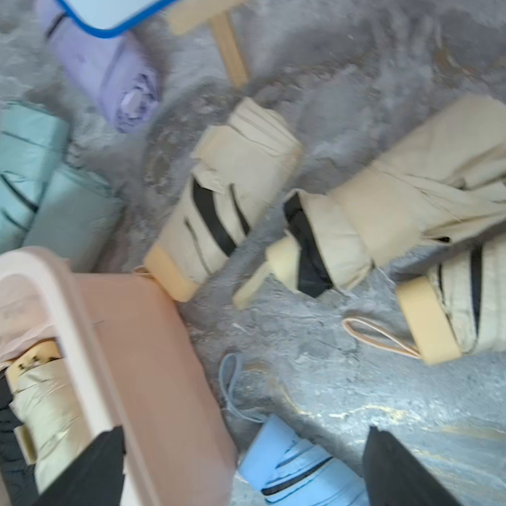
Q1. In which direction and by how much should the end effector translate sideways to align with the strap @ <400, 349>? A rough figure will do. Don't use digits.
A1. Eleven centimetres right

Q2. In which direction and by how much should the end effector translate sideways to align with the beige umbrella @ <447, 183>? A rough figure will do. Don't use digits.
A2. Eleven centimetres right

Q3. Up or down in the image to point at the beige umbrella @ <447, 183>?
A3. Up

